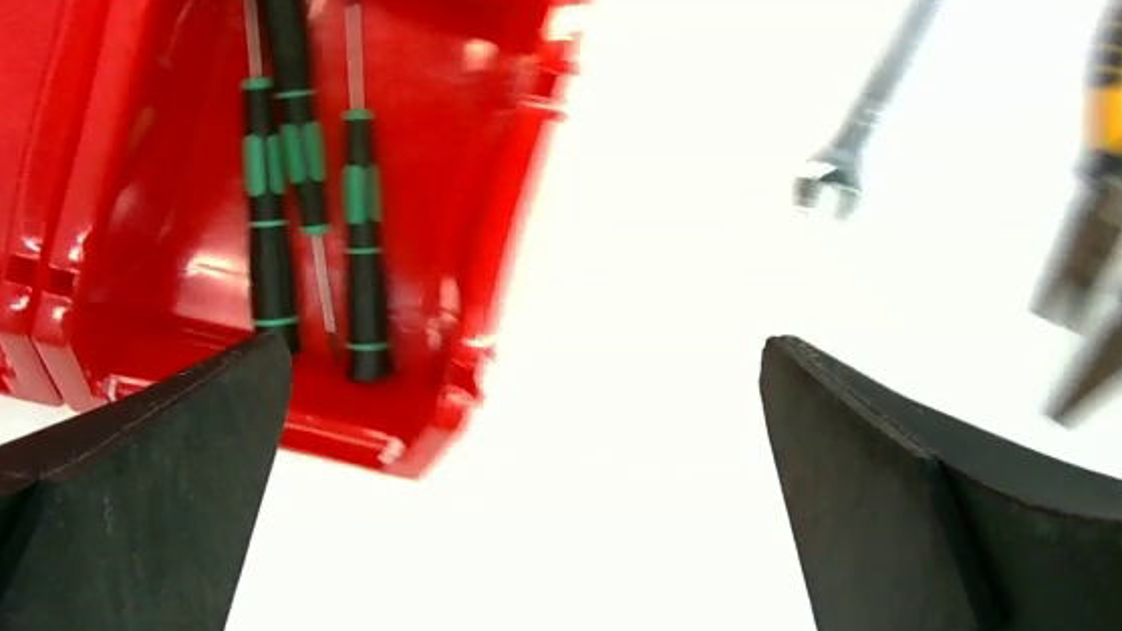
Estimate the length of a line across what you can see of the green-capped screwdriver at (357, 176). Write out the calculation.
True span ≈ 13.2 cm
Edge pixels: (346, 11), (371, 379)
Span in the image = √((371 − 346)² + (379 − 11)²) = 369 px
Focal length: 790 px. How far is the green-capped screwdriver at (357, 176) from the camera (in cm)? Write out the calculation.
Distance = focal length × true span / span in the image = 790 × 13.2 / 369 = 28.3 cm
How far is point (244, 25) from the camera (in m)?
0.27
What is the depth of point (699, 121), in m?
0.32
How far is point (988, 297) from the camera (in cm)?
35.6
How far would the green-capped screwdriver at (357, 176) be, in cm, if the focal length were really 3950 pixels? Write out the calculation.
Distance = focal length × true span / span in the image = 3950 × 13.2 / 369 = 141.3 cm
